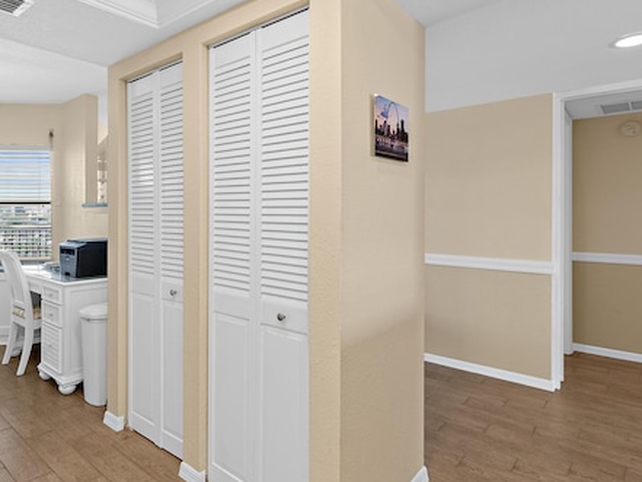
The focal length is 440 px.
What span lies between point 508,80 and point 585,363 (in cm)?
273

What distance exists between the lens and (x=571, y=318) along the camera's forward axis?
4.71m

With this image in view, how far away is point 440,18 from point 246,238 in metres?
1.39

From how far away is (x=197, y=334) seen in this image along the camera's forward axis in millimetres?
2106

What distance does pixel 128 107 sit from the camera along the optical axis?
2.55 m

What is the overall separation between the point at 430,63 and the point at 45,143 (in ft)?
13.4

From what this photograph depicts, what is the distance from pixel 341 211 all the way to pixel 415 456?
1370 millimetres

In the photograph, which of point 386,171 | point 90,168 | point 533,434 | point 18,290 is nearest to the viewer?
point 386,171

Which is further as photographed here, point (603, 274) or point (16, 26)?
point (603, 274)

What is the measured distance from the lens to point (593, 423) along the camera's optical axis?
3.12 m

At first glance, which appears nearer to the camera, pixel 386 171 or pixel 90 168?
pixel 386 171

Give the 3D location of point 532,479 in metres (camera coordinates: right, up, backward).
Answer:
(1.05, -1.21, -2.42)

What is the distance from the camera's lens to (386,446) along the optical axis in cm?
196

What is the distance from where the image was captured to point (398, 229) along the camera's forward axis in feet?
6.56

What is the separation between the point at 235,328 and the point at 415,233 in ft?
3.17

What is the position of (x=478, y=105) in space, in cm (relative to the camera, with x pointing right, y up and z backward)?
(131, 115, -387)

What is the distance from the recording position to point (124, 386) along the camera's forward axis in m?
2.63

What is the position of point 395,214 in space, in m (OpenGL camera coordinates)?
(0.31, 0.12, -1.97)

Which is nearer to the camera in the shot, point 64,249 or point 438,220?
point 64,249

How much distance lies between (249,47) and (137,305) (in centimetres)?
161

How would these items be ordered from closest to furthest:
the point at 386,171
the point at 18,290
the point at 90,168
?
the point at 386,171, the point at 18,290, the point at 90,168

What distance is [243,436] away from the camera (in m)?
1.99

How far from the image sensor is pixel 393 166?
6.37ft
